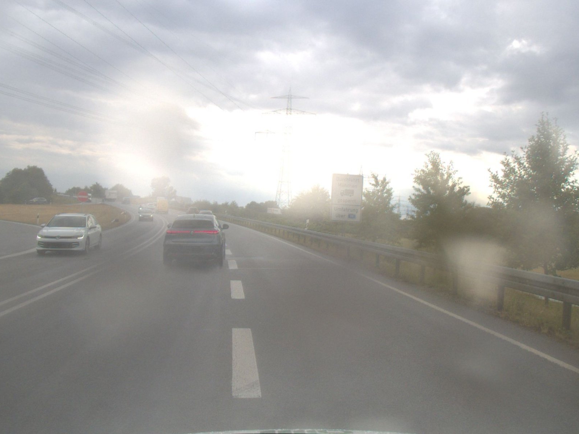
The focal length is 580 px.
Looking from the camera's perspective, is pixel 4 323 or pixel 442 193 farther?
pixel 442 193

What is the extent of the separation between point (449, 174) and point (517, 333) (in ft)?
70.3

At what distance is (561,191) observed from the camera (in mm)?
17567

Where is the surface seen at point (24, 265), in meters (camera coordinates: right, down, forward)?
(-7.82, 1.36, 17.06)

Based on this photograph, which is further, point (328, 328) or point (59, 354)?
point (328, 328)

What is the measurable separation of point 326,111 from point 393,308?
20154mm

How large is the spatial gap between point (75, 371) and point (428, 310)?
6.01 m

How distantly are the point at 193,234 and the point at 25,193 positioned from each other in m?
29.0

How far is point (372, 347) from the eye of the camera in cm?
695

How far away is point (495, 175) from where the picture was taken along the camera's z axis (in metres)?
19.1

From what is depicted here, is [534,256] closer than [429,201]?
Yes

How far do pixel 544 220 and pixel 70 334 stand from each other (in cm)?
1419

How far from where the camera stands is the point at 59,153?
4074 cm

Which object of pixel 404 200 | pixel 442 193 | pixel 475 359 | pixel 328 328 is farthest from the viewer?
pixel 404 200

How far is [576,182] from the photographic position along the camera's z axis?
57.0 feet

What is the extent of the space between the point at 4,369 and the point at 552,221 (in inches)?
626

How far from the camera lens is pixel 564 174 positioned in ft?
60.2

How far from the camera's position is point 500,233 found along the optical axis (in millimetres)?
19095

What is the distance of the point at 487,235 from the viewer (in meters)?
18.8

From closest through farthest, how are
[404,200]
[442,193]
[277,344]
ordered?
[277,344], [442,193], [404,200]

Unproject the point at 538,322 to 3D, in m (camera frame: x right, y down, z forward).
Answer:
(3.66, 1.47, 8.69)

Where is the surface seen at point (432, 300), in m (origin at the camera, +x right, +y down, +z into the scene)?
(2.66, 1.48, 10.98)

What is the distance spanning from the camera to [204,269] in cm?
1597
